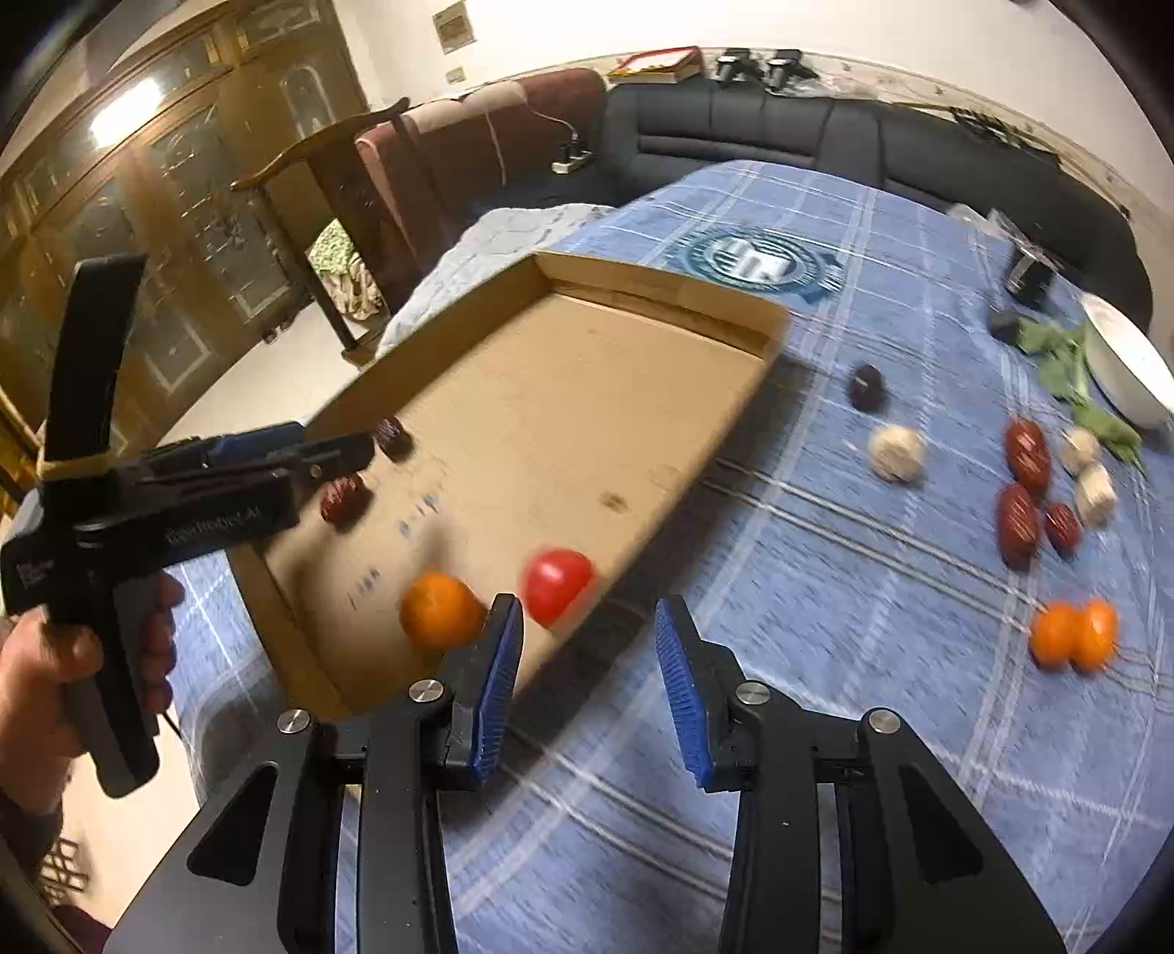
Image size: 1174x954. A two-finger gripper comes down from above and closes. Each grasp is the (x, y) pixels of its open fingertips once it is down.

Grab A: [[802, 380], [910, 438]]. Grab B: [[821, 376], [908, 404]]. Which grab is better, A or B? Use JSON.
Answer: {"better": "B", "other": "slips"}

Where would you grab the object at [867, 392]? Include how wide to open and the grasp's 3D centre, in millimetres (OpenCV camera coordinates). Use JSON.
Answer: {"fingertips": [[830, 376], [900, 409]], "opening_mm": 45, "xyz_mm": [158, -55, 214]}

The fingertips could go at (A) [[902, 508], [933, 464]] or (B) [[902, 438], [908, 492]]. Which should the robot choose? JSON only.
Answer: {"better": "B", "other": "slips"}

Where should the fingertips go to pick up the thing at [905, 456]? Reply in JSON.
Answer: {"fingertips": [[884, 511], [899, 418]]}

